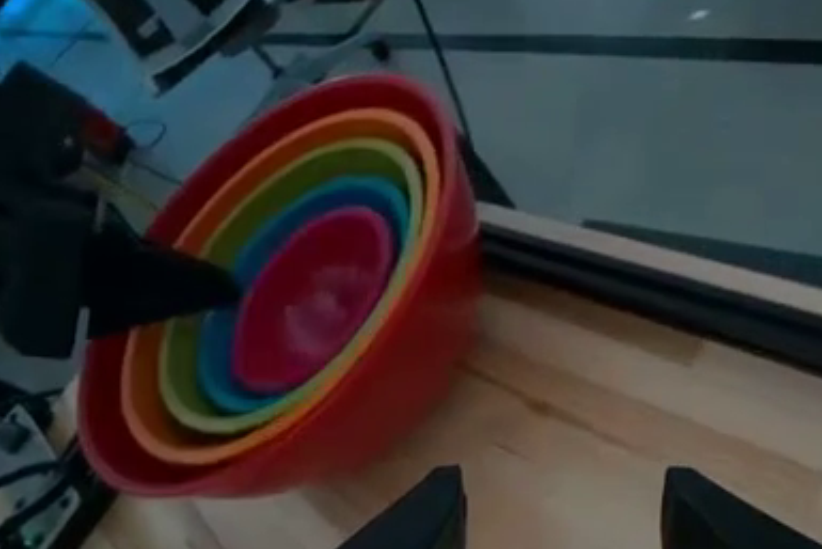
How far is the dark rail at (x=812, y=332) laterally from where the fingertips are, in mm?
122 mm right.

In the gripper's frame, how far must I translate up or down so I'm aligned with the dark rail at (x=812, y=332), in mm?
33 mm down.

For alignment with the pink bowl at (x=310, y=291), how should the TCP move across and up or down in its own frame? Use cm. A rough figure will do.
13 cm left, 5 cm down.

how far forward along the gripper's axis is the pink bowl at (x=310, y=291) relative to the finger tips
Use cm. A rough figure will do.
Around 32 cm.

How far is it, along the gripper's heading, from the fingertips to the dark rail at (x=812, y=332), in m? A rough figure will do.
Around 0.18 m.

